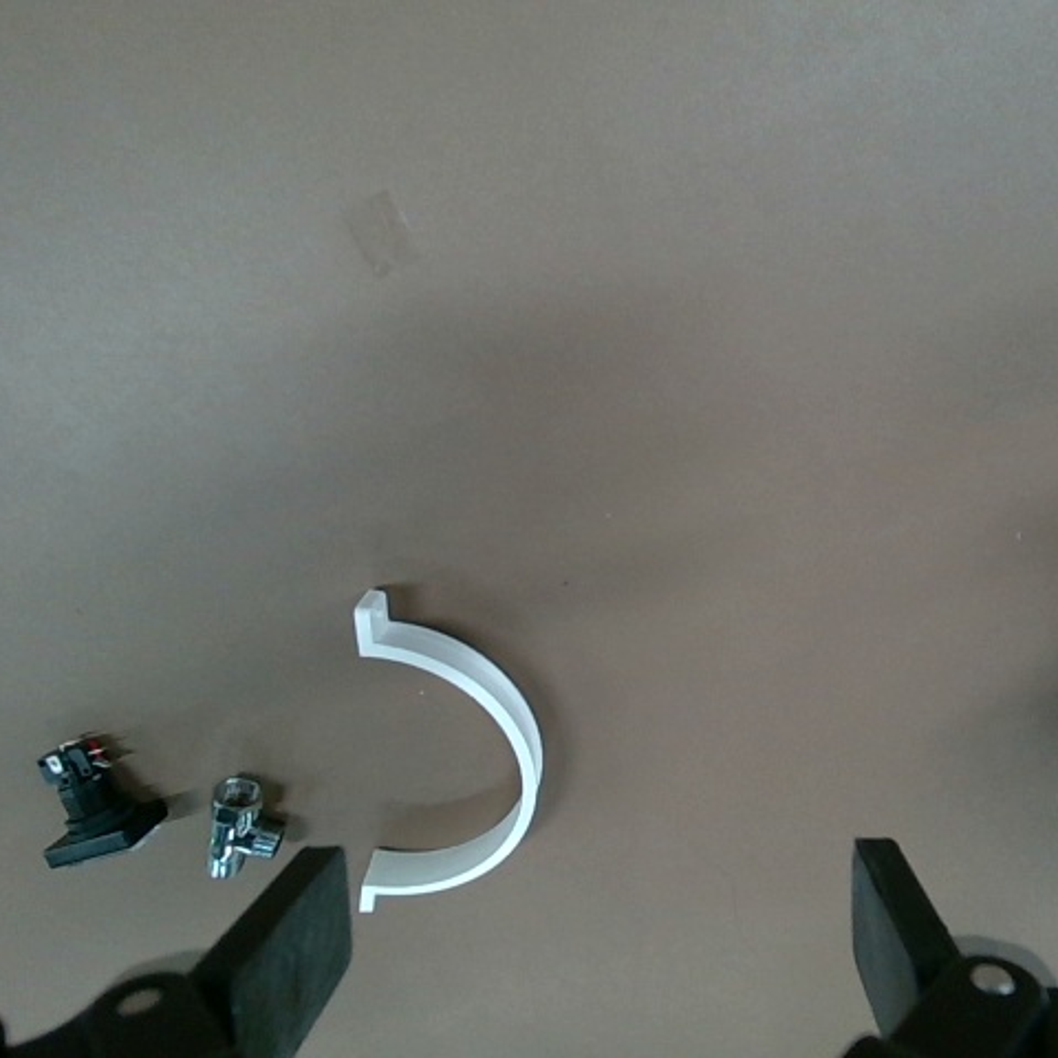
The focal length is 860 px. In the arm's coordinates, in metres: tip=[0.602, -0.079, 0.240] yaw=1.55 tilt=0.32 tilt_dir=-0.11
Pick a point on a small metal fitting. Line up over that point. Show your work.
Small metal fitting: at (243, 832)
Where the gripper would land: (650, 461)
Offset right in the picture: about -0.225 m
Offset up in the picture: about -0.203 m
Picture right, in the arm's axes = (cos(yaw), sin(yaw)) = (cos(1.55), sin(1.55)) = (0.021, 1.000)
Picture up, in the arm's axes = (-sin(yaw), cos(yaw)) = (-1.000, 0.021)
Move = offset right * picture right + offset up * picture up = -0.225 * (0.021, 1.000) + (-0.203) * (-1.000, 0.021) = (0.198, -0.229) m
Target = tip + move = (0.602, -0.079) + (0.198, -0.229) = (0.800, -0.308) m
Length of the move = sqrt(0.198^2 + (-0.229)^2) = 0.303 m
Lined up before the move (within 0.02 m)? 0.303 >= 0.02, so no
